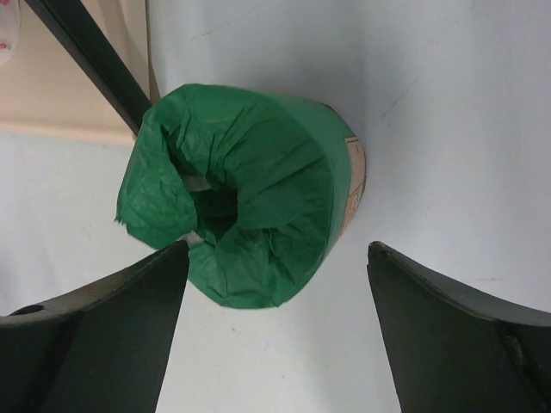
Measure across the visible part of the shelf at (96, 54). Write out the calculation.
Physical span ≈ 2.5 cm
Edge pixels: (81, 67), (109, 44)
Span in the image = √((109 - 81)² + (67 - 44)²) = 36 px
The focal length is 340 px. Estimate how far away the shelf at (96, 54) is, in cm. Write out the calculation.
Distance = focal length · physical span / span in the image = 340 · 2.5 / 36 = 23.6 cm
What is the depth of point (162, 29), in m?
0.268
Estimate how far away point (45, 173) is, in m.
0.375
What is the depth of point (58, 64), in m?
0.289
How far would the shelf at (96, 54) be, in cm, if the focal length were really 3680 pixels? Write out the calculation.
Distance = focal length · physical span / span in the image = 3680 · 2.5 / 36 = 255.6 cm
